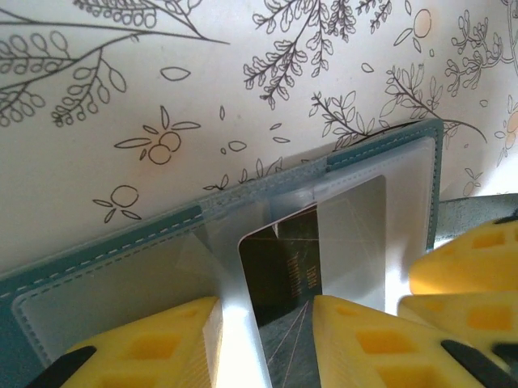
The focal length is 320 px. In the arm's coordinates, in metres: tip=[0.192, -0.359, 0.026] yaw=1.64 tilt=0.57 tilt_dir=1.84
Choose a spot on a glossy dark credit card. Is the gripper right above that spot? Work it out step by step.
Glossy dark credit card: at (283, 267)
Spot straight below the gripper: (257, 298)
Offset right in the image ~ 0.011 m
Offset up in the image ~ 0.007 m
Image right, in the arm's axes = (cos(yaw), sin(yaw)) = (cos(1.64), sin(1.64)) = (-0.069, 0.998)
Image up, in the arm's axes = (-sin(yaw), cos(yaw)) = (-0.998, -0.069)
Move = offset right * image right + offset up * image up = 0.011 * (-0.069, 0.998) + 0.007 * (-0.998, -0.069) = (-0.008, 0.010) m
Goal = tip + move = (0.192, -0.359) + (-0.008, 0.010) = (0.184, -0.349) m
Distance to move = sqrt((-0.008)**2 + 0.010**2) = 0.013 m
Lined up (within 0.02 m)? 0.013 < 0.02, so yes
